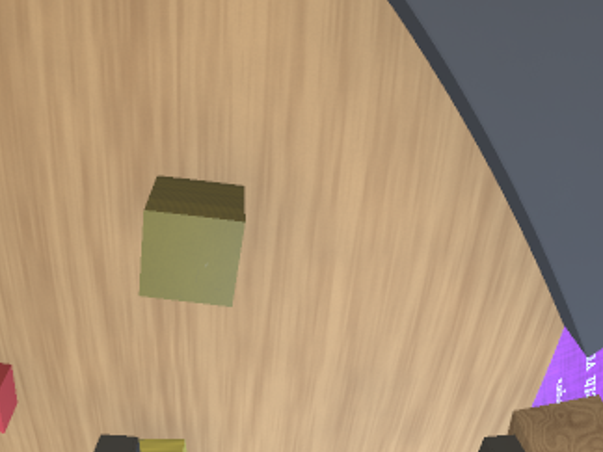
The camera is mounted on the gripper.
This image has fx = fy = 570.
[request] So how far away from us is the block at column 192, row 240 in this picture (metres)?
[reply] 0.16 metres
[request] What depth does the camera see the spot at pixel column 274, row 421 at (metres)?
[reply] 0.23 metres
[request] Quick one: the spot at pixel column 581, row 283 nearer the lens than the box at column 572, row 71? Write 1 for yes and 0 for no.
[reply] 0
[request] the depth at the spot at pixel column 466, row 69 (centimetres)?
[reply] 15 centimetres
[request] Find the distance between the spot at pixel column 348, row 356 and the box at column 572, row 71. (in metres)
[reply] 0.13 metres
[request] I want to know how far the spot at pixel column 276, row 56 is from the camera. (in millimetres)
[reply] 166 millimetres
